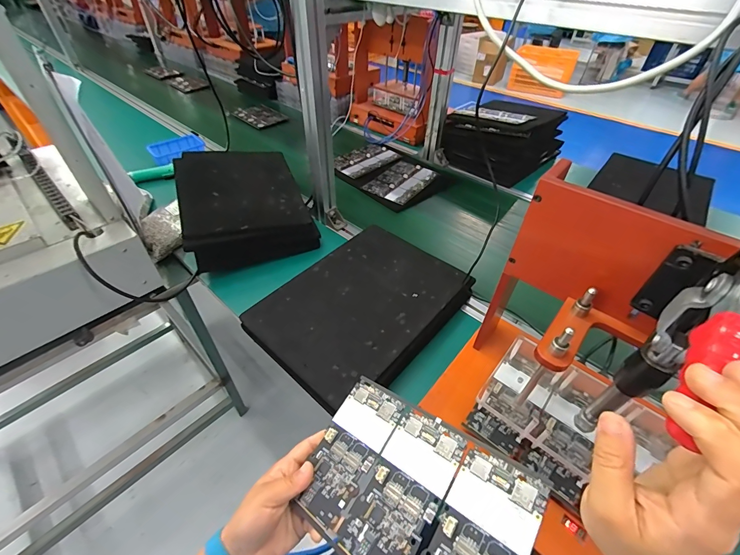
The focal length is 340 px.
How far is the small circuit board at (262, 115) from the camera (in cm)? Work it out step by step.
Edges: (230, 113), (288, 120)
Actual span ≈ 23.8 cm
Span in the image = sqrt((288 - 230)^2 + (120 - 113)^2) = 58 px
Depth = focal length * actual span / span in the image = 340 * 23.8 / 58 = 139.5 cm
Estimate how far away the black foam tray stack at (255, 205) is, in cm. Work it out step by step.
Edges: (181, 233), (320, 234)
Actual span ≈ 32.6 cm
Span in the image = sqrt((320 - 181)^2 + (234 - 233)^2) = 139 px
Depth = focal length * actual span / span in the image = 340 * 32.6 / 139 = 79.7 cm
